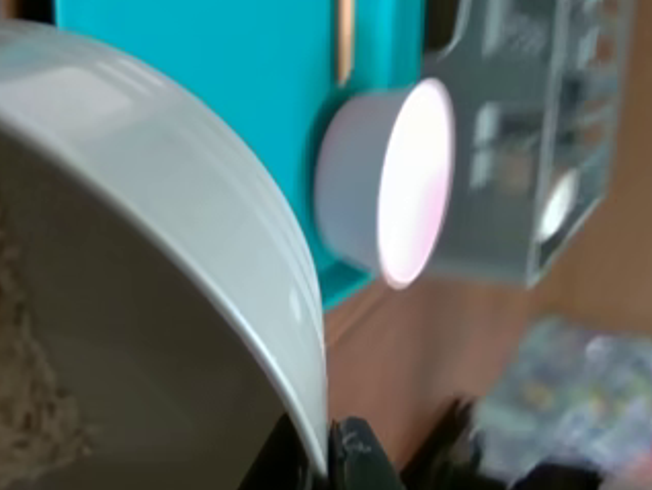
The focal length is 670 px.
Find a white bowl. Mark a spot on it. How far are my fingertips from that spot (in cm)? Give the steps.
Where the fingertips would meet: at (317, 445), depth: about 9.5 cm
White bowl: at (384, 177), depth: about 34.9 cm
Forward = object depth - fingertip depth = 34.9 - 9.5 = 25.4 cm
Right of the fingertips: about 3.2 cm
Down from the fingertips: about -5.1 cm
Distance = sqrt(forward^2 + right^2 + down^2) = sqrt(25.4^2 + 3.2^2 + (-5.1)^2) = 26.1 cm
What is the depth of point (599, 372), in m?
1.127
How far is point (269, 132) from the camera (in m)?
0.330
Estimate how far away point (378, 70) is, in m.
0.434
